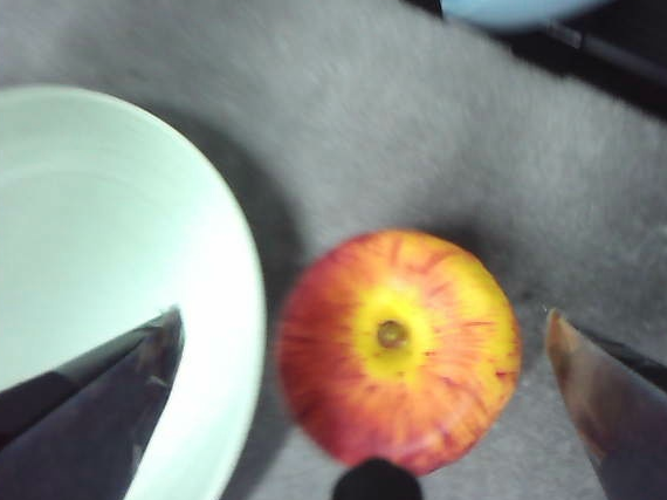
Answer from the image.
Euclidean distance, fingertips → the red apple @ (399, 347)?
1.2 cm
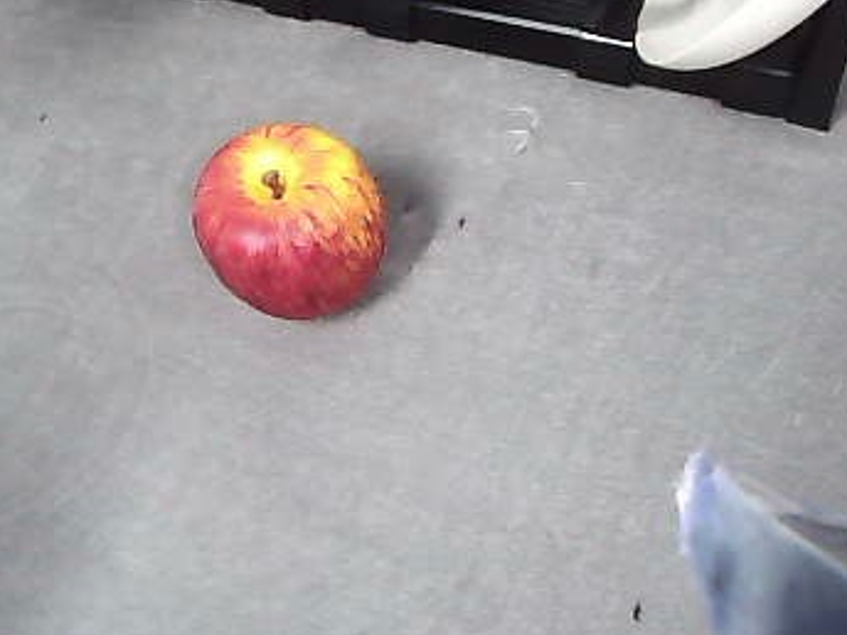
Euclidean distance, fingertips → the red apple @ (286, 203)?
27.5 cm
